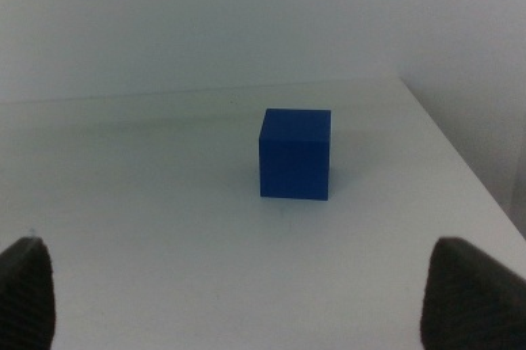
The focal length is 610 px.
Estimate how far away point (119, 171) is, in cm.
51.9
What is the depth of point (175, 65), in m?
0.645
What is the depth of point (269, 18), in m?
0.623
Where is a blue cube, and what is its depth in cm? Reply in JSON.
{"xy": [294, 132], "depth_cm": 44.8}
